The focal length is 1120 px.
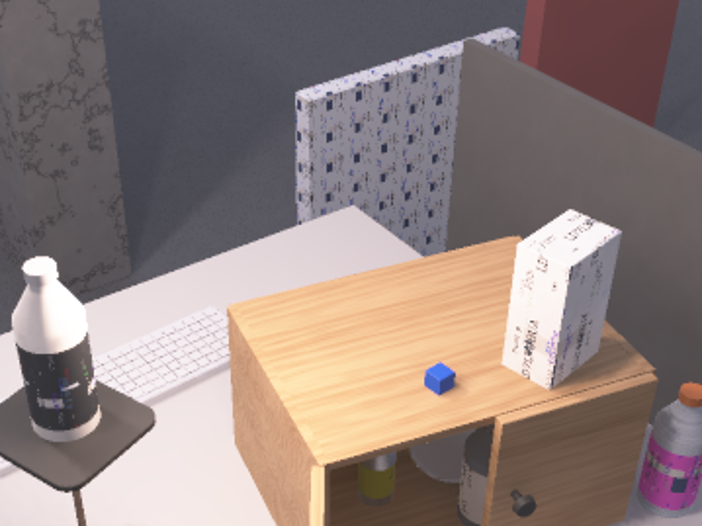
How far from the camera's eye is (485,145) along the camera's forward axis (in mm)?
2061

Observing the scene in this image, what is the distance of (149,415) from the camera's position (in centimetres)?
112.1

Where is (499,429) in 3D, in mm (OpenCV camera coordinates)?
(161, 181, 1233)

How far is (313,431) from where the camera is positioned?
1.21 meters

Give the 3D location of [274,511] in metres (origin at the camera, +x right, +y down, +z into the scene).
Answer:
(-0.095, 0.311, 1.391)

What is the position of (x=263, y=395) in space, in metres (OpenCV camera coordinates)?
(-0.104, 0.157, 1.317)

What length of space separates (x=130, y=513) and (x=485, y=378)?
49.0 centimetres

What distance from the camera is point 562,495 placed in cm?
134.1

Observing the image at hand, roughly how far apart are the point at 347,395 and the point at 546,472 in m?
0.25

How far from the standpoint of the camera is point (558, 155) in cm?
191.4

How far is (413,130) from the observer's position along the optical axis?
2652 mm

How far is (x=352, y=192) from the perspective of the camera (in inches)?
103.61

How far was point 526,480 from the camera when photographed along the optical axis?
1.30 m

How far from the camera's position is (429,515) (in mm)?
1408
